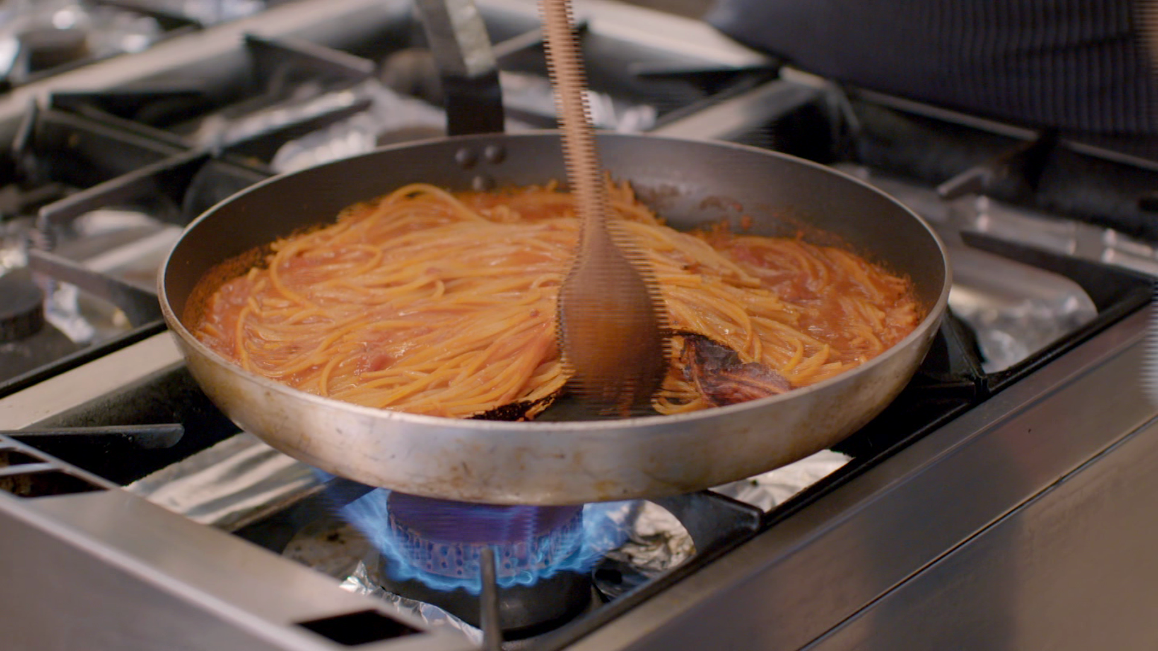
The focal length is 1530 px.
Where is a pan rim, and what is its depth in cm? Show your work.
Location: (557, 425)
Opposite edges: (163, 315), (945, 298)
Apparent span = sqrt((945 - 163)^2 + (315 - 298)^2) = 782 px
Actual span ≈ 29.9 cm
Depth = focal length * actual span / apparent span = 1530 * 29.9 / 782 = 58.5 cm
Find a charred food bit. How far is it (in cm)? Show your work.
Location: (726, 372)
Opposite edges: (680, 354), (781, 393)
Apparent span = sqrt((781 - 680)^2 + (393 - 354)^2) = 108 px
Actual span ≈ 4.9 cm
Depth = focal length * actual span / apparent span = 1530 * 4.9 / 108 = 69.4 cm
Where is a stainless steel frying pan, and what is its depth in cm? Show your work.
Location: (594, 440)
Opposite edges: (183, 348), (941, 307)
Apparent span = sqrt((941 - 183)^2 + (348 - 307)^2) = 759 px
Actual span ≈ 31.0 cm
Depth = focal length * actual span / apparent span = 1530 * 31.0 / 759 = 62.5 cm
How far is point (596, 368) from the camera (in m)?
0.67
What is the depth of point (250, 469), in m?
0.82
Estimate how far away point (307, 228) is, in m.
0.84
